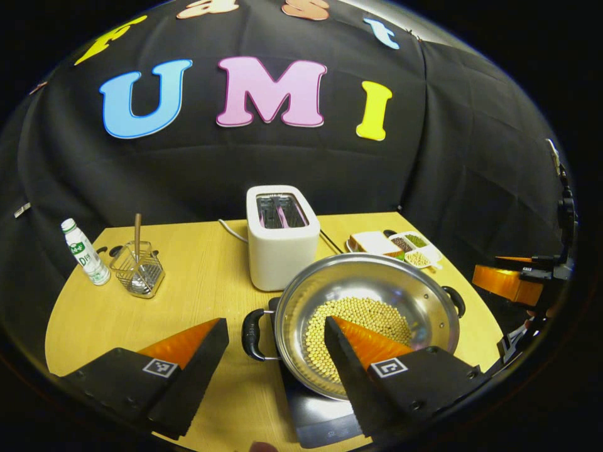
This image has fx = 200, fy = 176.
[request] How far from the camera would you say the white toaster is? Give it in inches. Round it. Reply in plain English.
[reply] It's 12 inches away.
[request] Find the depth of pixel 434,292. Give it in inches. Round it. Reply in plain English.
[reply] Roughly 10 inches.
[request] How far away does pixel 260,141 sit from the point where this was shot? Give it in inches. Round it. Reply in plain English.
[reply] Looks like 23 inches.
